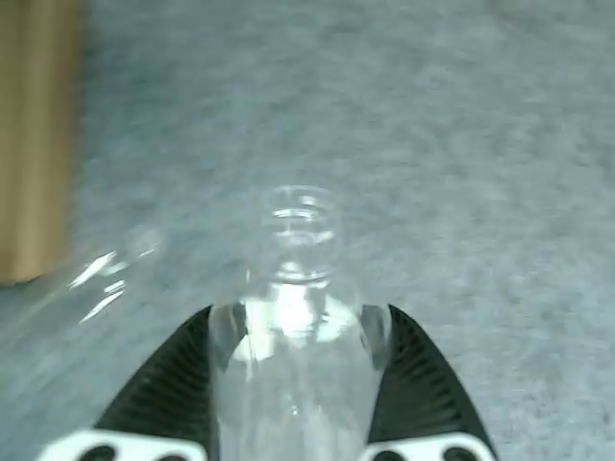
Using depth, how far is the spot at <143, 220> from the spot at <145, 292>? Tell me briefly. Estimated: 41 millimeters.
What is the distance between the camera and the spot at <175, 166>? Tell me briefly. Around 244 millimeters.
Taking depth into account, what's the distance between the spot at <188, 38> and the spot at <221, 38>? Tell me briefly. Best guess: 18 millimeters.
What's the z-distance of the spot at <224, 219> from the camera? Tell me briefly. Approximately 250 millimeters.
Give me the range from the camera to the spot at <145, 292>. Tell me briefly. Roughly 247 millimeters.
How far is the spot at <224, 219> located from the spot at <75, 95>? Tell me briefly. Somewhere around 104 millimeters.
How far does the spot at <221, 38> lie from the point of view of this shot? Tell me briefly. About 243 millimeters from the camera.
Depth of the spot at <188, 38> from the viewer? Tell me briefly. About 241 millimeters.
